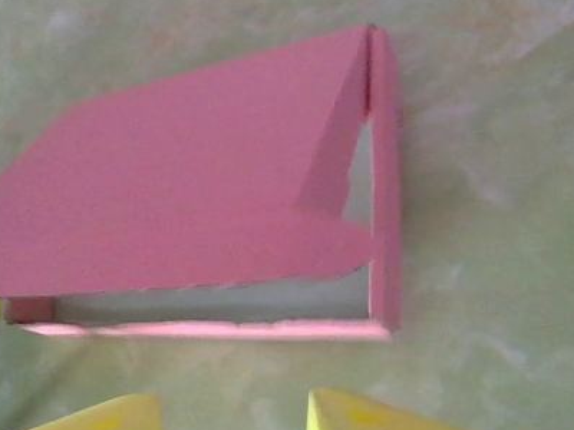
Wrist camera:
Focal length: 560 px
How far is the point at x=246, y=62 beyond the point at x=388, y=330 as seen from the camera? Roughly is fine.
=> about 0.07 meters
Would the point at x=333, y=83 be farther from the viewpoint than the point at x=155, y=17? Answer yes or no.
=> no
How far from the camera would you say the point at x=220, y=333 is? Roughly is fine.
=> about 0.26 meters
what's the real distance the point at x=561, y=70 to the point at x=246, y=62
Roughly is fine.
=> about 0.15 meters
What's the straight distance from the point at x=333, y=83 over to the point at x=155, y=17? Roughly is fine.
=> about 0.19 meters
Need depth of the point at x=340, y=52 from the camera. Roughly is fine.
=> about 0.27 meters
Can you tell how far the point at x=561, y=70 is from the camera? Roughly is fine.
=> about 0.26 meters
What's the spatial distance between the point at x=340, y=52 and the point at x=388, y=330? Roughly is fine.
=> about 0.13 meters
